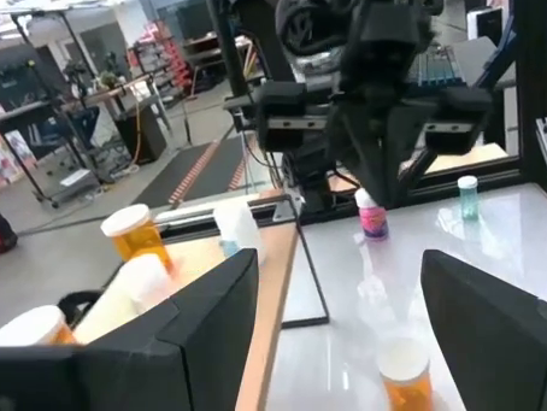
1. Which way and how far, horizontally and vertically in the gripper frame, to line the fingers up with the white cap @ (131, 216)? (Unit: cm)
Left by 17.8 cm and down by 8.9 cm
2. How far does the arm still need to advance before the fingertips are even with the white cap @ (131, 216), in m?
0.248 m
